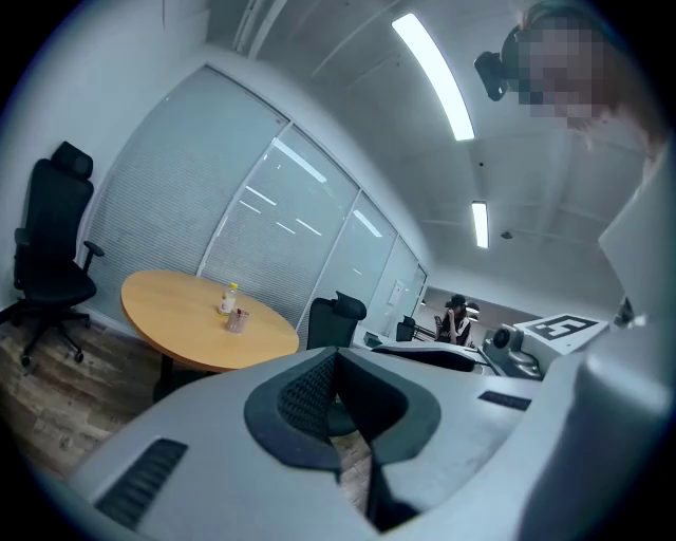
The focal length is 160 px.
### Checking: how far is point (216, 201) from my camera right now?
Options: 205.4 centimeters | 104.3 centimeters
104.3 centimeters

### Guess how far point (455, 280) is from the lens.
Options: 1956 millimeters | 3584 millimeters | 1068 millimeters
3584 millimeters

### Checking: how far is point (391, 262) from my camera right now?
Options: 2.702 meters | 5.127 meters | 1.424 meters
2.702 meters

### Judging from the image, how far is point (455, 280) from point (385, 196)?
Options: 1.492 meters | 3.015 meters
3.015 meters

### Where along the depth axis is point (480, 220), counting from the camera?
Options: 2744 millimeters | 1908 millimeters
1908 millimeters

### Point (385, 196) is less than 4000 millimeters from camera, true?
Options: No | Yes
Yes

